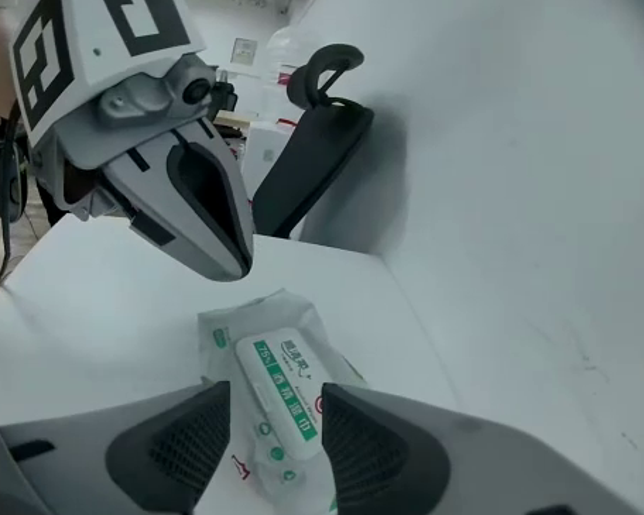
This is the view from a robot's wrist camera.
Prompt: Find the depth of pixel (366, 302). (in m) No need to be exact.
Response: I'd estimate 0.33 metres.

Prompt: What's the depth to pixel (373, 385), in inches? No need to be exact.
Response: Depth: 9 inches.

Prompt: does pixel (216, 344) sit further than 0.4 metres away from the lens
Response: no

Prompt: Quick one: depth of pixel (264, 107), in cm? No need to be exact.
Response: 103 centimetres or so.

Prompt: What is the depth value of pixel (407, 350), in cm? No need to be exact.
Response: Maybe 28 centimetres.

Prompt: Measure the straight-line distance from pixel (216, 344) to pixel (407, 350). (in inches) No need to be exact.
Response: The distance is about 10 inches.

